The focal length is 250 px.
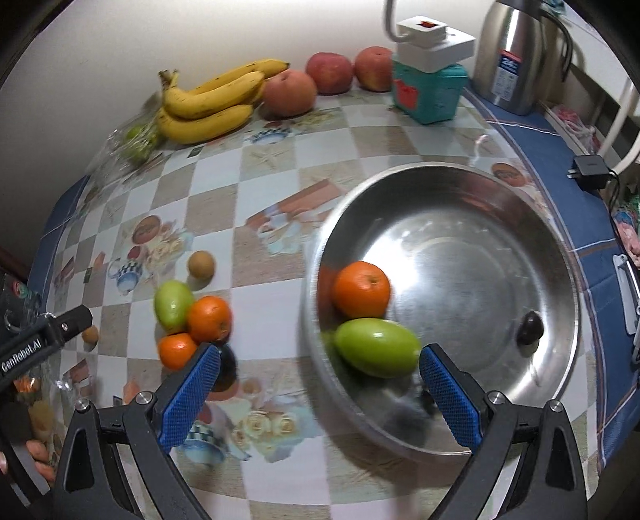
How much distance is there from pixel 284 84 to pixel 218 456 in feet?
1.33

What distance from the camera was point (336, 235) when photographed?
181mm

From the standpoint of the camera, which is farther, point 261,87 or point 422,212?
point 261,87

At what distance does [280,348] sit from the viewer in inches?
7.00

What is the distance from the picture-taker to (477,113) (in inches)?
10.97

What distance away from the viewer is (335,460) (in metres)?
0.13

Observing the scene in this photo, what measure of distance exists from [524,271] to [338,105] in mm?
310

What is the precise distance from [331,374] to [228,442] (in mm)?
111

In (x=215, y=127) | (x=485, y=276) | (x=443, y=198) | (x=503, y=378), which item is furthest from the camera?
(x=215, y=127)

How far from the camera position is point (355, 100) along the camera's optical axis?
0.31m

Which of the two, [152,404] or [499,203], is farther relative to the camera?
[499,203]

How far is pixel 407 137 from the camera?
0.849 ft

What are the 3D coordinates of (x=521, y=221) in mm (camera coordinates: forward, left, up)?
(174, -188, 40)

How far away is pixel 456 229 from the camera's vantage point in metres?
0.20

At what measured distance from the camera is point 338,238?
0.18 m

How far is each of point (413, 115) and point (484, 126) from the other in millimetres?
116

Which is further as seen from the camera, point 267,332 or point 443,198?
point 443,198

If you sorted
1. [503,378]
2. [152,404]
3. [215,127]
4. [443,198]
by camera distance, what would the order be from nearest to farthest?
[152,404], [503,378], [443,198], [215,127]

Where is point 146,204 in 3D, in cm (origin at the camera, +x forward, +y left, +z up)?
(27.5, 23.7, 8.1)

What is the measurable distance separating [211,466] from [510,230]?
13.45 inches

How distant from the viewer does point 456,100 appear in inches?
9.48

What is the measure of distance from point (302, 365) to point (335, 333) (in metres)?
0.04

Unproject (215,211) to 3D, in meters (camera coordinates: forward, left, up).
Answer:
(0.245, 0.111, 0.053)
